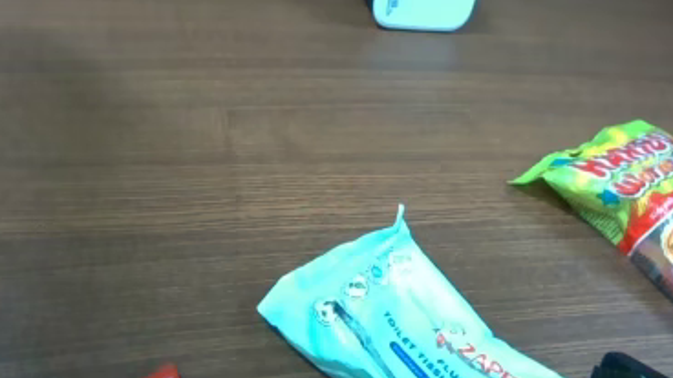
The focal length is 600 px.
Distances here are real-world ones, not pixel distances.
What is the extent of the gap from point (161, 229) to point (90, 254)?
3.7 cm

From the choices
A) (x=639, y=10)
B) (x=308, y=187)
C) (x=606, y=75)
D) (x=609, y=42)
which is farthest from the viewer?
(x=639, y=10)

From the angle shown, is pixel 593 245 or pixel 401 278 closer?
pixel 401 278

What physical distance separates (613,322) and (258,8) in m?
0.341

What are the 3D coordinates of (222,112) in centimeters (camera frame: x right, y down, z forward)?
(-7.4, -4.9, 37.4)

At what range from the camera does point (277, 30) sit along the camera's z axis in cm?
46.1

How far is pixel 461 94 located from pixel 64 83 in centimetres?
27.7

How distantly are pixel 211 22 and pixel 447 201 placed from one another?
0.755 feet

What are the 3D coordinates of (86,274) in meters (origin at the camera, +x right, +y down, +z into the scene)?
(-0.116, 0.040, 0.268)

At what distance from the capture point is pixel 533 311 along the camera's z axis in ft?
1.017

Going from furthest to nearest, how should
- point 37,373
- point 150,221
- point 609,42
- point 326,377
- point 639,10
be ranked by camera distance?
point 639,10 > point 609,42 > point 150,221 > point 326,377 > point 37,373

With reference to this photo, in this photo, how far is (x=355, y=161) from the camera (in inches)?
14.42

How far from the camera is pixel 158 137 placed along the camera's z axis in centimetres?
34.5

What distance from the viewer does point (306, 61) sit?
43.6 cm

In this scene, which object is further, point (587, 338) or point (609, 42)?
point (609, 42)

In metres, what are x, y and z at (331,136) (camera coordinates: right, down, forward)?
(-0.004, -0.034, 0.380)

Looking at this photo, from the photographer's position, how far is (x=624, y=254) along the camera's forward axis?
1.162 ft

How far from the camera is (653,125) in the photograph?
1.535 ft

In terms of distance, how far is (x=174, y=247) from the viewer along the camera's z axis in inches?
11.43

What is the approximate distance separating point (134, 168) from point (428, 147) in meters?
0.186

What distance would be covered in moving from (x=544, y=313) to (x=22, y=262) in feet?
0.840

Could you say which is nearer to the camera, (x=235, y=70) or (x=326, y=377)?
(x=326, y=377)

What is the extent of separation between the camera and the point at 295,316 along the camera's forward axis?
25.8 centimetres
